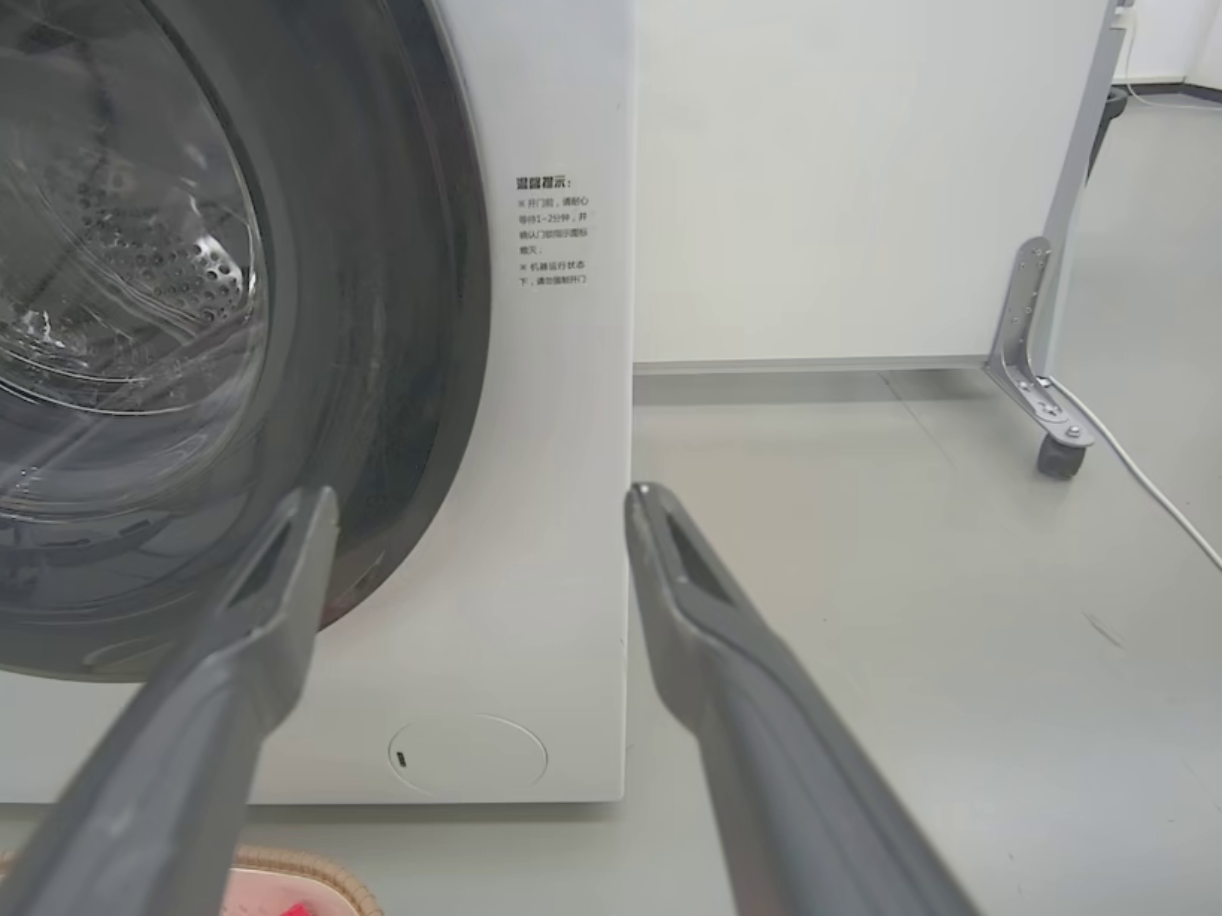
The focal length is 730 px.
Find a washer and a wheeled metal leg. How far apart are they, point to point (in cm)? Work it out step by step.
Washer: pixel (91, 206), depth ≈ 34.9 cm
Wheeled metal leg: pixel (1066, 427), depth ≈ 80.7 cm
Gap across the image ≈ 83.8 cm
Depth gap = 80.7 - 34.9 = 45.8 cm
Total distance = sqrt(gap across the image^2 + depth gap^2) = sqrt(83.8^2 + 45.8^2) = 95.5 cm
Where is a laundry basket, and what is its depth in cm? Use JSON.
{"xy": [276, 877], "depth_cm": 37.7}
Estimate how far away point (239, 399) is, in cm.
34.1
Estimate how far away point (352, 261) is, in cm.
27.9
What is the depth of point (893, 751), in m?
0.556
